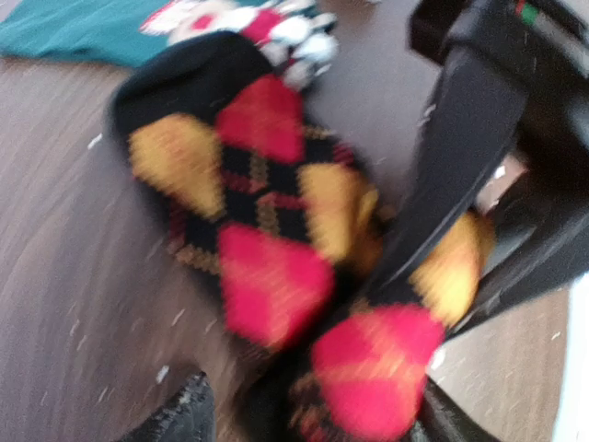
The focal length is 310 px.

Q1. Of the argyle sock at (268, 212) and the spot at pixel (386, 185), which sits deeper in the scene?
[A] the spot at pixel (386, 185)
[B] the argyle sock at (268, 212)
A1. [A]

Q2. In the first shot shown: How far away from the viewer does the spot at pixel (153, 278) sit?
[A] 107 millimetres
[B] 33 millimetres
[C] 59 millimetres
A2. [A]

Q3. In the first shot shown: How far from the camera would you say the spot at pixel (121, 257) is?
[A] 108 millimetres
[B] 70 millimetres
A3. [A]

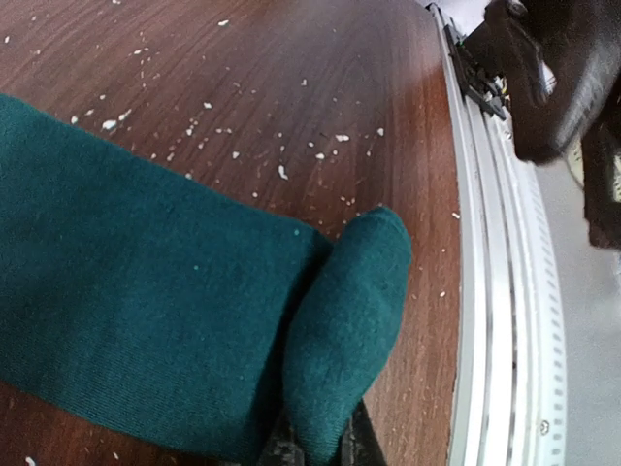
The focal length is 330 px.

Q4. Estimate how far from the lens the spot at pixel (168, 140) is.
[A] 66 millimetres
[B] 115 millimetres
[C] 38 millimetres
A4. [B]

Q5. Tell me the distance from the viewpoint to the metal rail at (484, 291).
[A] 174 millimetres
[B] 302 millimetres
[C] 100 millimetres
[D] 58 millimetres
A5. [A]

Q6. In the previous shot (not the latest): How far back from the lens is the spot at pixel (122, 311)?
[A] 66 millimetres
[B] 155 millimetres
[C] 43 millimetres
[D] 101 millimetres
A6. [D]

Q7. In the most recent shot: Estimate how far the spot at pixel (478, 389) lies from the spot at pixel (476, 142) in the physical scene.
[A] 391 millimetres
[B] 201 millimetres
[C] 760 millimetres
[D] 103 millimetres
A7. [B]

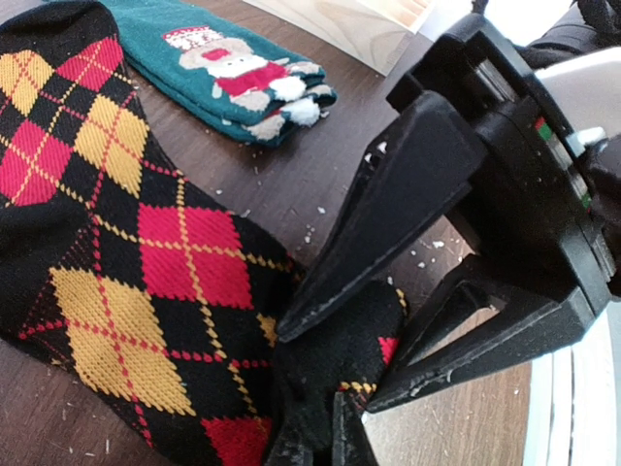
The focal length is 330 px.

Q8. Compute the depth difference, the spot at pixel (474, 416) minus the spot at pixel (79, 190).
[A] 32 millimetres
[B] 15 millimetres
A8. [A]

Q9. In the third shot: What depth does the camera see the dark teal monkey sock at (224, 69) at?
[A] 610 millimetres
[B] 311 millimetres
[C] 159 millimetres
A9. [C]

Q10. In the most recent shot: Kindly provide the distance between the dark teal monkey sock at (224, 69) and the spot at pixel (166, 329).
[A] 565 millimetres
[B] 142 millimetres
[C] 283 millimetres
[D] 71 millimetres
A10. [B]

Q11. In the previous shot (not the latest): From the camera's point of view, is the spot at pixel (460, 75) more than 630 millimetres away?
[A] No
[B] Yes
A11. [A]

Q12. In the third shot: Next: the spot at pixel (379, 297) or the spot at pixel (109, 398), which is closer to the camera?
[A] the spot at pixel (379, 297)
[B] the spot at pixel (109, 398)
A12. [B]

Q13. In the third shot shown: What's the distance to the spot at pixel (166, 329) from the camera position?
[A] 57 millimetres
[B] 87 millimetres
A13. [B]

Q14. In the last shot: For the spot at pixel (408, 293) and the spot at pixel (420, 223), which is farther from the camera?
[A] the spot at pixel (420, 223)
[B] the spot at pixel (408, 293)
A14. [B]

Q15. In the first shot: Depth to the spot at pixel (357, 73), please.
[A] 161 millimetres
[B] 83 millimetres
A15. [A]

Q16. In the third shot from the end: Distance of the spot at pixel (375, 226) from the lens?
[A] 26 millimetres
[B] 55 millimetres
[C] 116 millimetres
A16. [C]

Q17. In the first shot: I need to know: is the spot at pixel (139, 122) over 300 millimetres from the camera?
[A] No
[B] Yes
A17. [A]

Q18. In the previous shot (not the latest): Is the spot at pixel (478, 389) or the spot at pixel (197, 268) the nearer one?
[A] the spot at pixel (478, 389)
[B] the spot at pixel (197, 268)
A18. [B]

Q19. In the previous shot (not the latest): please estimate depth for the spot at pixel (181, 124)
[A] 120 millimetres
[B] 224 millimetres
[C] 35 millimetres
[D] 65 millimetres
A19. [A]

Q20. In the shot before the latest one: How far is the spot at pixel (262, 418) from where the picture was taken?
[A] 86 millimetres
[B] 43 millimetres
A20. [A]

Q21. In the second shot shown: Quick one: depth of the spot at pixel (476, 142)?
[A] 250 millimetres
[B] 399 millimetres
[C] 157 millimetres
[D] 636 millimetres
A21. [A]

